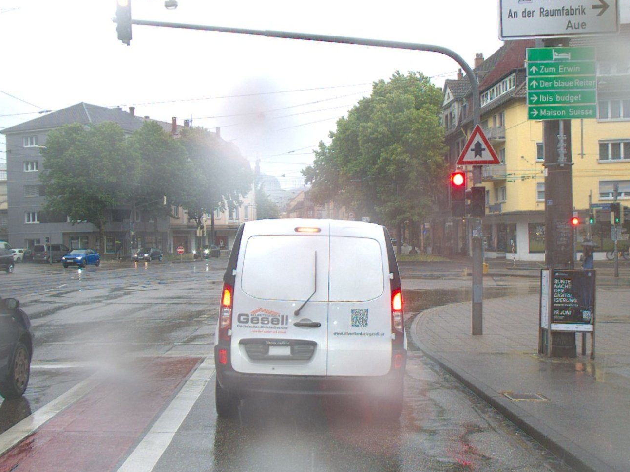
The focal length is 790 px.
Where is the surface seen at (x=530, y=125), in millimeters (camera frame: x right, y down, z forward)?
(3210, -1572, 11737)

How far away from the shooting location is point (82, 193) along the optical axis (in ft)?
251

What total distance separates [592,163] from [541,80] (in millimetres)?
1391

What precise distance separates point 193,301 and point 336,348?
4.24ft

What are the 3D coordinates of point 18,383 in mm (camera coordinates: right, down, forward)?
(-3015, 1428, 7993)

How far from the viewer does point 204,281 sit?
22.3ft

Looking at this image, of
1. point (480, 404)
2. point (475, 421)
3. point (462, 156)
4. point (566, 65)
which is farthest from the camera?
point (462, 156)

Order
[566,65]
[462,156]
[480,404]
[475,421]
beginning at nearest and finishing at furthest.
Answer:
[475,421]
[480,404]
[566,65]
[462,156]

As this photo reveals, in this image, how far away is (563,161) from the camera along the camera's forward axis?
11.6 meters

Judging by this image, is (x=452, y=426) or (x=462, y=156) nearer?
(x=452, y=426)

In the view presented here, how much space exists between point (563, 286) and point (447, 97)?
3236mm

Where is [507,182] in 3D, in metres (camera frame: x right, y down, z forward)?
(2.91, -0.77, 11.87)

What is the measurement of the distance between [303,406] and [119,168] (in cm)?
7548

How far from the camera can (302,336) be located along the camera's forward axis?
6807 millimetres

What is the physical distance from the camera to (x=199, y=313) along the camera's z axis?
6835 mm

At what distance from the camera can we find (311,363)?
22.2ft

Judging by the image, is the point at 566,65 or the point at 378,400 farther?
the point at 566,65

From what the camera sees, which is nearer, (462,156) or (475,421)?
(475,421)

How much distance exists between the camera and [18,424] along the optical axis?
26.0 ft

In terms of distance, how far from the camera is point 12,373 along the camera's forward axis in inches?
308

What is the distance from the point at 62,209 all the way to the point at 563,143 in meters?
72.3

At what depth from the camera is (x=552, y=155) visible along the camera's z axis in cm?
1174

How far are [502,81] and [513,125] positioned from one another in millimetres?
652
